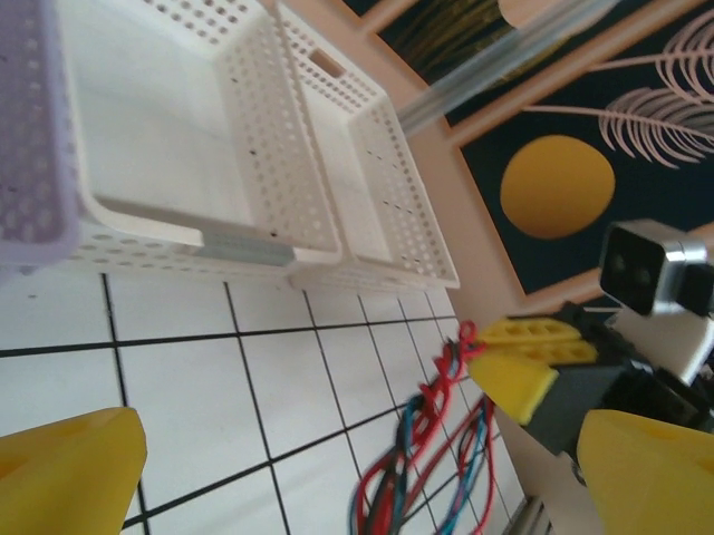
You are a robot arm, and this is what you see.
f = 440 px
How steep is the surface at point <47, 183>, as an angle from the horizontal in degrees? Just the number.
85
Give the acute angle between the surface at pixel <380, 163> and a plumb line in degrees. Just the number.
6
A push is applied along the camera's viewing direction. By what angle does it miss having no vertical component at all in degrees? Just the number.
28
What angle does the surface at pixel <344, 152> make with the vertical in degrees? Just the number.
89
